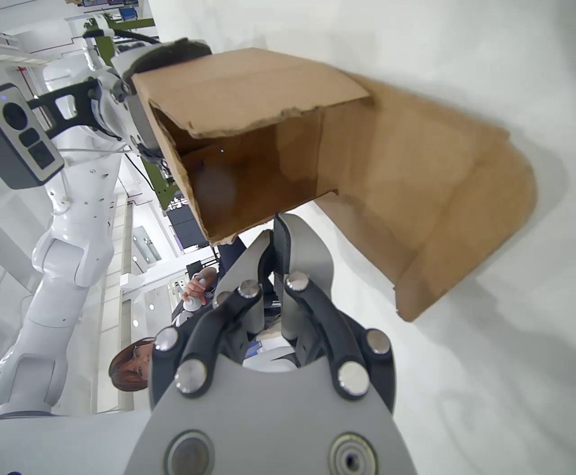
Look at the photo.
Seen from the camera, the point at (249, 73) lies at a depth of 8.5 centimetres.
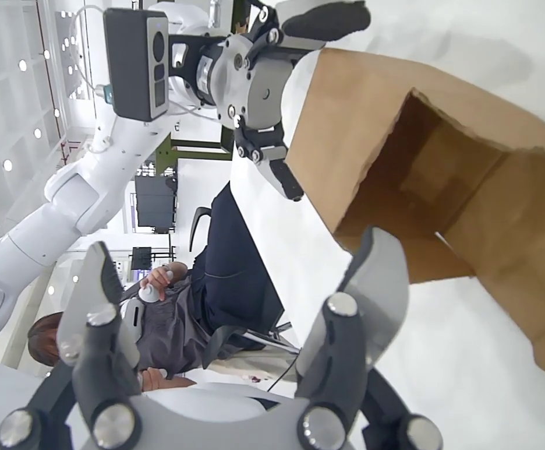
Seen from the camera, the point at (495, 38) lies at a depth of 15.7 centimetres.
